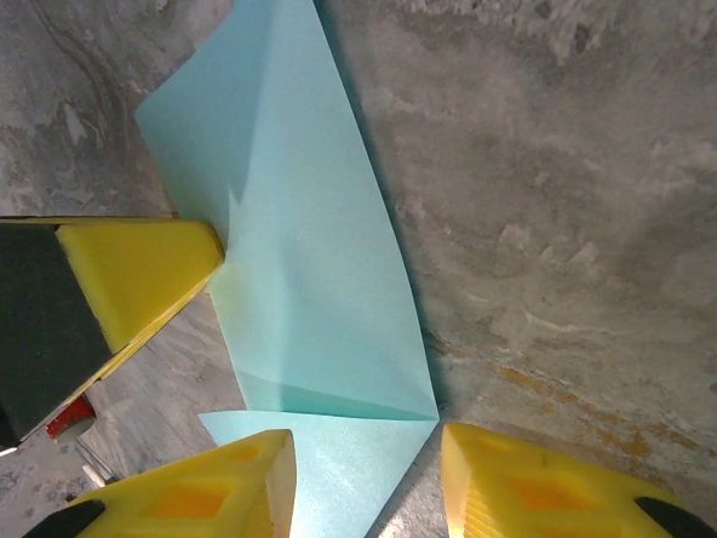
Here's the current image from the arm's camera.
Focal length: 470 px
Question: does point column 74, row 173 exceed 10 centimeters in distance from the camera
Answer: Yes.

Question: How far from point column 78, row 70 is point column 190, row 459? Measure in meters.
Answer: 0.179

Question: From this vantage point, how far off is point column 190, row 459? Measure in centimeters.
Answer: 7.7

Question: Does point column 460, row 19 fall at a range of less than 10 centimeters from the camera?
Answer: Yes.

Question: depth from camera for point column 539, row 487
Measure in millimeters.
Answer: 71

